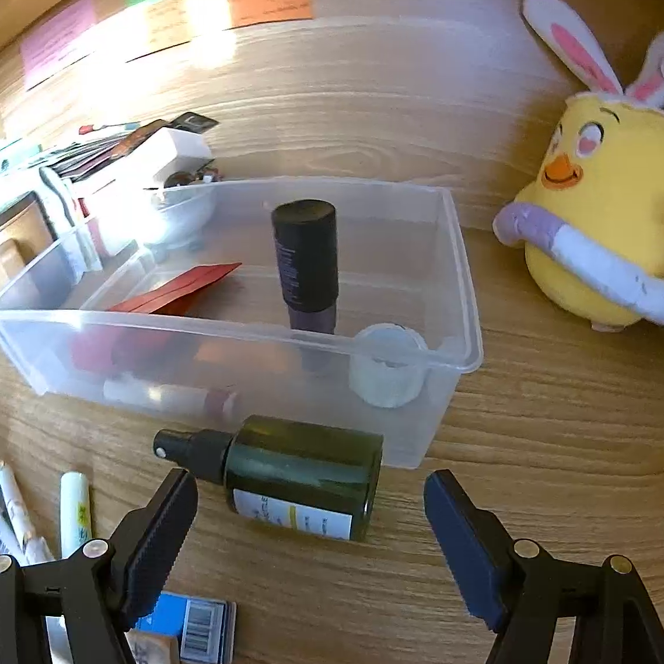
Operator: To check whether a tray fits between them, you run a ruler from the dark green pump bottle @ (303, 476) toward the black cap @ (199, 453). Which way in the picture does it point, right or left?
Robot: left
Operator: Is the x-value of the dark green pump bottle @ (303, 476) larger than that of the black cap @ (199, 453) in the image?
Robot: yes
